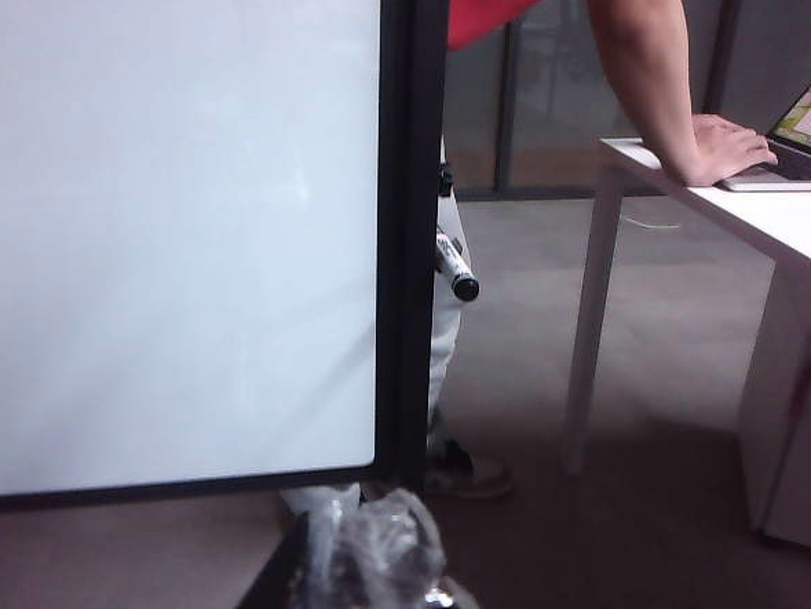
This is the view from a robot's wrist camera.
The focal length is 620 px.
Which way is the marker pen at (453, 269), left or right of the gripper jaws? right
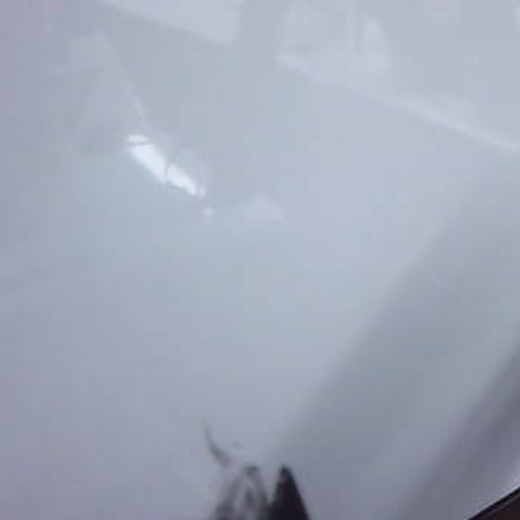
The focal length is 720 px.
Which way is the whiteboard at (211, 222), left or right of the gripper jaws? left
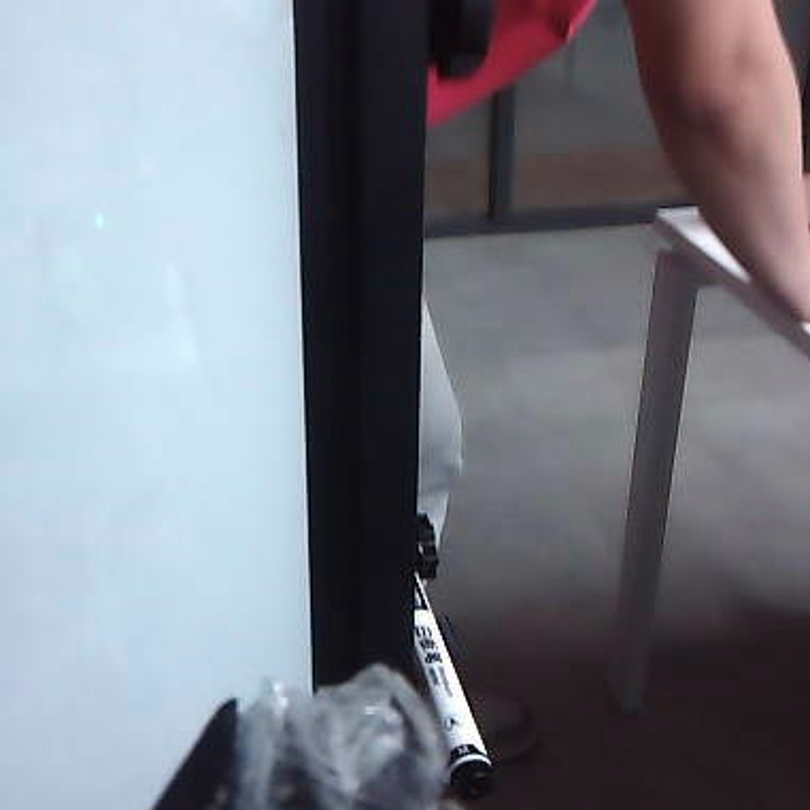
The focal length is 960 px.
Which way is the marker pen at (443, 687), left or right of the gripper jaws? right
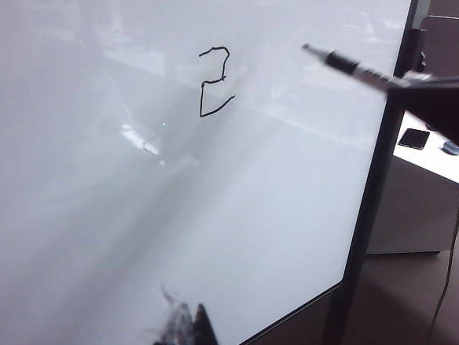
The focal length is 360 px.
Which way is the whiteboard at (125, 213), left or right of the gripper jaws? left
